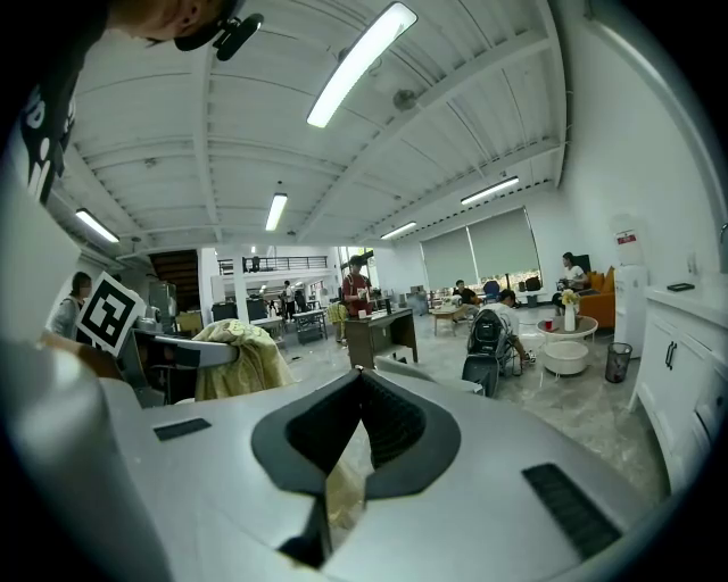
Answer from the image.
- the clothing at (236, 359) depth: 0.18 m
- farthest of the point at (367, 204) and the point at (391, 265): the point at (391, 265)
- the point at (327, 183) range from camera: 2.47 m
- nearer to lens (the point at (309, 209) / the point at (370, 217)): the point at (309, 209)
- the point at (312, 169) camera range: 2.10 m
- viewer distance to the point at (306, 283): 4.76 m
